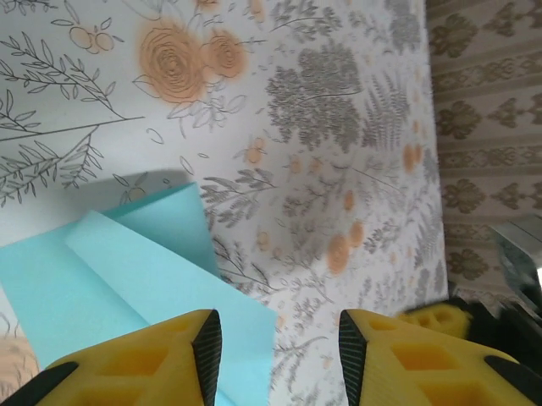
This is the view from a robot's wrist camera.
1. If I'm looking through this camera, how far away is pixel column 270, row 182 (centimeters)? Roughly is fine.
25
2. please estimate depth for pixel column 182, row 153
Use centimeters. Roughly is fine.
19
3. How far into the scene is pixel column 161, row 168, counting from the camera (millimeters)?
181
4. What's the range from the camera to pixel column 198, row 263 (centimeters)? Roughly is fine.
19
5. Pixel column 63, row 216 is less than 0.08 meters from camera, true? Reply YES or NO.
NO
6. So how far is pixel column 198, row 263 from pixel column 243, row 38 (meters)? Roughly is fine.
0.15
